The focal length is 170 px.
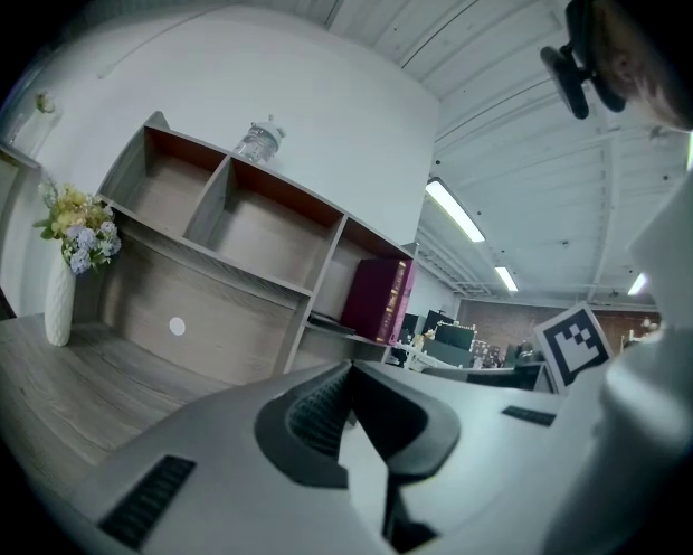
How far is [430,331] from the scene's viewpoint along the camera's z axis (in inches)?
100.15

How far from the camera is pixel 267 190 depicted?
39.4 cm

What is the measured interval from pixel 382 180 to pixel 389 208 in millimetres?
119

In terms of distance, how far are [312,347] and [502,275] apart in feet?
12.723

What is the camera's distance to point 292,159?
459 millimetres

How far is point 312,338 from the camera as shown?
0.489 metres

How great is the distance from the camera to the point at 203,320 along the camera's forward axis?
14.21 inches

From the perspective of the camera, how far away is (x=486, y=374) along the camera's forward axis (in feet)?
0.369

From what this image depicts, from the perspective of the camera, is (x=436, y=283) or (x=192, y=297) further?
(x=436, y=283)

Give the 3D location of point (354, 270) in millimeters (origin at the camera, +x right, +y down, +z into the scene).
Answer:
(27, -24, 550)

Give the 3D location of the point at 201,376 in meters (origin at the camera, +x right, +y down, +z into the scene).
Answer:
(-0.396, 0.271, 0.338)

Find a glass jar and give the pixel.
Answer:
[258, 139]

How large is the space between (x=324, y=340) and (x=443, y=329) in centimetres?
236.4

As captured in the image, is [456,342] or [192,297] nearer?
[192,297]

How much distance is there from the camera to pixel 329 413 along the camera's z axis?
7.8 centimetres

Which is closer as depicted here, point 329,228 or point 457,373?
point 457,373

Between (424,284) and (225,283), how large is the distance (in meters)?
4.378

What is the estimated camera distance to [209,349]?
0.362 meters
